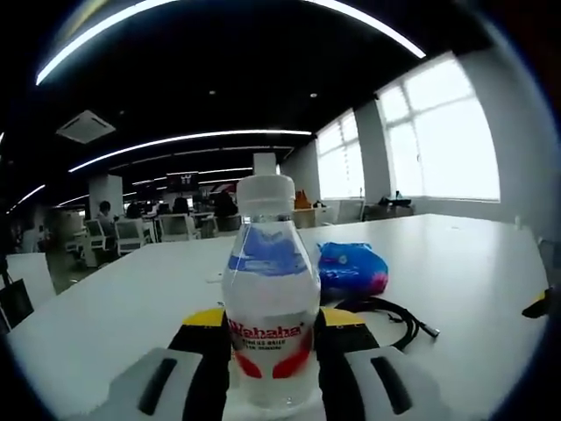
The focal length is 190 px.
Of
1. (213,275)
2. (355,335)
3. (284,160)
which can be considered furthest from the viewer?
(284,160)

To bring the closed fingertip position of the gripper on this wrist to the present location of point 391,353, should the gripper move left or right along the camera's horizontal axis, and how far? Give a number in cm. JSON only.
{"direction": "right", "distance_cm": 4.6}

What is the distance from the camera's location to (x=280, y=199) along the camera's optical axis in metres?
0.09

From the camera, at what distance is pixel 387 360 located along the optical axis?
45 mm

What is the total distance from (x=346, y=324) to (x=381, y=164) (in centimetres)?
313.3

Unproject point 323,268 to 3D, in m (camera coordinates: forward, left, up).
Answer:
(0.299, -0.076, -0.079)

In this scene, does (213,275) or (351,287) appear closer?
(351,287)

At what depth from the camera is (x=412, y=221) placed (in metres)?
1.00

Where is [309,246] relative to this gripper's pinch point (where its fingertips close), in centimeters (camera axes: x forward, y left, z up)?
(55.9, -11.9, -4.1)

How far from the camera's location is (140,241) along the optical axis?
9.006ft

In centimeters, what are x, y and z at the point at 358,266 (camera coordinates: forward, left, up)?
(29.9, -14.0, -7.8)

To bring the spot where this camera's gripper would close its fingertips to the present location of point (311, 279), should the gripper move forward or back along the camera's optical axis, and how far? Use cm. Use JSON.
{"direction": "back", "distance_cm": 3.3}

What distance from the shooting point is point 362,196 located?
10.754 feet

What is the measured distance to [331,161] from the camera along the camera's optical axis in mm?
4273

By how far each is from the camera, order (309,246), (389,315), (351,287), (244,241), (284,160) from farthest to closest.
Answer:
(284,160) > (309,246) > (351,287) > (389,315) > (244,241)

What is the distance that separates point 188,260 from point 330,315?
617mm

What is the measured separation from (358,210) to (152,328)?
2782 millimetres

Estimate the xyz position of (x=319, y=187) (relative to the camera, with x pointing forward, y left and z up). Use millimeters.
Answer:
(4951, -1122, 943)

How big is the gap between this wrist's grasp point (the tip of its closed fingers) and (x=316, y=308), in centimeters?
4.2

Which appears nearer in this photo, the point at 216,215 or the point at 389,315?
the point at 389,315

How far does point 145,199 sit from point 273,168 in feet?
13.84

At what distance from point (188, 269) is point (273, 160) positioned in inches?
238.89

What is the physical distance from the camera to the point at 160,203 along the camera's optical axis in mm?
3381

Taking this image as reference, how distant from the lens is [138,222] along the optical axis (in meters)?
2.71

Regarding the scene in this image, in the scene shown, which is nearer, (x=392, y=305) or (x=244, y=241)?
(x=244, y=241)

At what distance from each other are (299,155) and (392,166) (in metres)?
3.82

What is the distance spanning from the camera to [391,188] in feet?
7.97
